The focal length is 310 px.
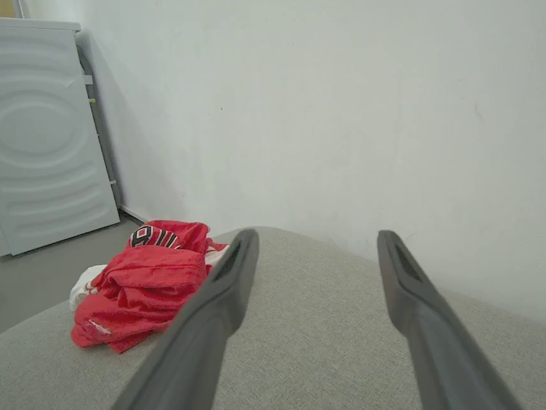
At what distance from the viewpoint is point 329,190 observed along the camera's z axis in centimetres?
67.5

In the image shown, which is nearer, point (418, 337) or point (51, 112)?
point (418, 337)

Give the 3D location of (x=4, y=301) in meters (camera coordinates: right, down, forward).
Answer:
(-0.918, 0.332, 1.186)

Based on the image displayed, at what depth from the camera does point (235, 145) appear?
0.876 metres

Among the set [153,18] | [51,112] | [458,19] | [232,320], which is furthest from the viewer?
[51,112]

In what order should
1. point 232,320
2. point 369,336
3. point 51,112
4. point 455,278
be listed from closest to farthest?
1. point 232,320
2. point 369,336
3. point 455,278
4. point 51,112

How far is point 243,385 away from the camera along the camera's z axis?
0.283 m

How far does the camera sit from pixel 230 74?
0.794 m

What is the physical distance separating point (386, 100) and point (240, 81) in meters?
0.395

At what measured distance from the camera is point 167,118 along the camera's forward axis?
3.637ft

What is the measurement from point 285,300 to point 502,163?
36.0 cm

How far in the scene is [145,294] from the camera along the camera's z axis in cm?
36.2

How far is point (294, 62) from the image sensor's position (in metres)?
0.636

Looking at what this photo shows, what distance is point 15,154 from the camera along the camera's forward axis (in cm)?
132.9

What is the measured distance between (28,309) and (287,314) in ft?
3.726

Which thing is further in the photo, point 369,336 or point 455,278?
point 455,278

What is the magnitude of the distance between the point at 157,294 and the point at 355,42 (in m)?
0.487

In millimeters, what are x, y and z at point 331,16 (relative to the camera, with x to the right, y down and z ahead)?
(102, -334, 539)

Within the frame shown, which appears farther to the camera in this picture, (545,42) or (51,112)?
(51,112)

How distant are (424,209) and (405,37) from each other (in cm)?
28.3

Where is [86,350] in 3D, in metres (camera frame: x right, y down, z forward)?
(-0.195, 0.153, 0.358)

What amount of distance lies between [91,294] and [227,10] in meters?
0.656

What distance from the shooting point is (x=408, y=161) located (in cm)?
51.7
